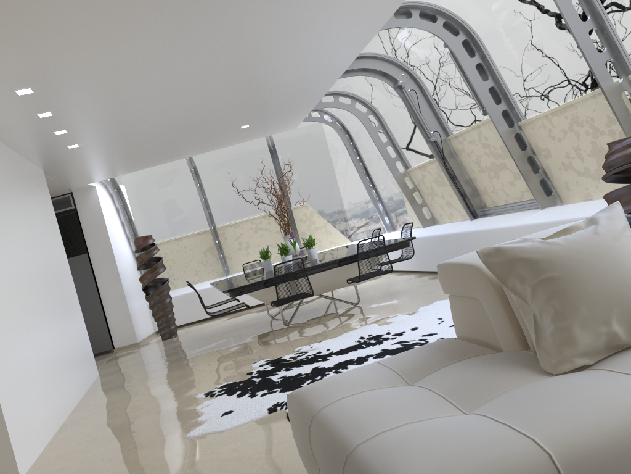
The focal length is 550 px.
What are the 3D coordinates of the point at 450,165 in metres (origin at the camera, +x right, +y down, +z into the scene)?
(1.86, -0.98, 7.52)

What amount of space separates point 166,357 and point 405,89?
4882 millimetres

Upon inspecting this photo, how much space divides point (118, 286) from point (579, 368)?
29.0 feet

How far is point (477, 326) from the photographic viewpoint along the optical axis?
2.55 m

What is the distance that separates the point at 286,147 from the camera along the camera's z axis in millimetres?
10487

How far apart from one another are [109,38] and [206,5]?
765 millimetres

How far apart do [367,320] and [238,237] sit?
5130 millimetres

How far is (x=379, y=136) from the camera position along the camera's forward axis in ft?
30.9

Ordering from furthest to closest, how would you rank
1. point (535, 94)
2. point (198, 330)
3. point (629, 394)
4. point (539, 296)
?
point (198, 330), point (535, 94), point (539, 296), point (629, 394)

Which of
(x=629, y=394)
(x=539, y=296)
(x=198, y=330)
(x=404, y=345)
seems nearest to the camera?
(x=629, y=394)

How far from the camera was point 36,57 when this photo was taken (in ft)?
13.0

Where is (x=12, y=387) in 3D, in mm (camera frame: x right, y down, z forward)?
(-2307, 1148, 4162)

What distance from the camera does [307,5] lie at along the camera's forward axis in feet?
14.3

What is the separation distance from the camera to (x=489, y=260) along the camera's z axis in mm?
2170

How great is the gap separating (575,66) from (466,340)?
360 cm

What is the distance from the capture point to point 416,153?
8.62 metres

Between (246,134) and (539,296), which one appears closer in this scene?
(539,296)

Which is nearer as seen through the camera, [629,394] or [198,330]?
[629,394]

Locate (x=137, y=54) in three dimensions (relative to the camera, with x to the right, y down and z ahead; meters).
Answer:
(-1.44, -1.47, 4.40)

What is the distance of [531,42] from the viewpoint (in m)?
5.40

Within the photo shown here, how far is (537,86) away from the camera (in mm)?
5638

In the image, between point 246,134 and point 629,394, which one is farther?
point 246,134

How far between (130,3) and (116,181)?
723 centimetres
